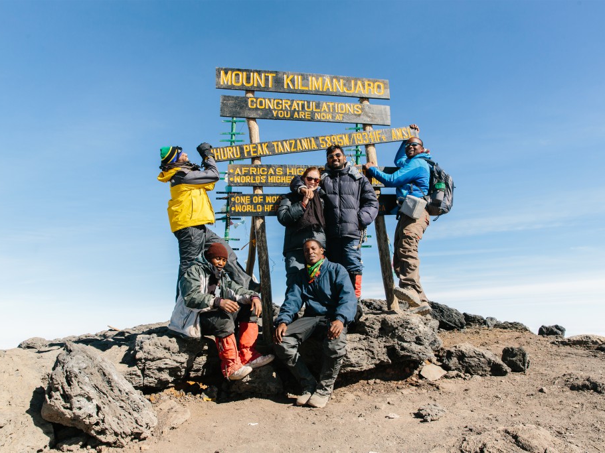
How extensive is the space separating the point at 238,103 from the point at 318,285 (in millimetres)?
3808

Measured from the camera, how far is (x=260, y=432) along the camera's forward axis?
243 inches

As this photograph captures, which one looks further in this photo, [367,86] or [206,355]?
[367,86]

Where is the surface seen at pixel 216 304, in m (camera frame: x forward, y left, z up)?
(6.78, 1.20, -1.08)

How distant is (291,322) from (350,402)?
1500 millimetres

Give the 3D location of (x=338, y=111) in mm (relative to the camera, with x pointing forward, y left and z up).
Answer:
(9363, -697, 2228)

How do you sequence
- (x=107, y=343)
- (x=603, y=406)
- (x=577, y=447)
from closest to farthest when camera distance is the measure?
1. (x=577, y=447)
2. (x=603, y=406)
3. (x=107, y=343)

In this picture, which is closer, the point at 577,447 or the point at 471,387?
the point at 577,447

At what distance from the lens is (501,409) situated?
6645mm

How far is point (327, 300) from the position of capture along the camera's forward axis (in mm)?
6971

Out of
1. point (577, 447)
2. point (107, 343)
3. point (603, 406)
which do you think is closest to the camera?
point (577, 447)

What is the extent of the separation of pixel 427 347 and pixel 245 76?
18.7ft

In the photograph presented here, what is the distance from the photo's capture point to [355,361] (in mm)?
7400

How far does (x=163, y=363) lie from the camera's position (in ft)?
23.0

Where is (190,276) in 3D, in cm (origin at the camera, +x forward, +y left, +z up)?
(685, 157, -71)

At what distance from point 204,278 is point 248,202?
2.04m

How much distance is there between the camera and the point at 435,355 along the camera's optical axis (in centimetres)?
852

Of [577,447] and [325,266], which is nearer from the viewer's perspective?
[577,447]

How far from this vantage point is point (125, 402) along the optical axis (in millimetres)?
6184

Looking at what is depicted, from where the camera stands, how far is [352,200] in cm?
797

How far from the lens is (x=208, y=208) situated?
306 inches

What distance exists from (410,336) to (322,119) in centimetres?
433

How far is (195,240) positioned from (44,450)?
330 centimetres
